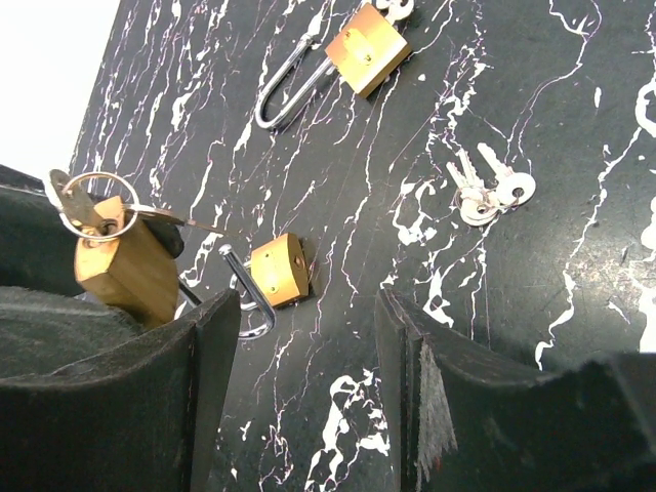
<question>If a reach ended at the brass padlock at pixel x=279, y=271 instead of the key at pixel x=516, y=189, which way must the arm go to fix it, right or left?</question>
<answer>right</answer>
<question>Switching this landscape shot to portrait by rotating it 90 degrees to the left, is the small padlock at pixel x=367, y=50 above or below the key at pixel x=516, y=189?</question>
<answer>below</answer>
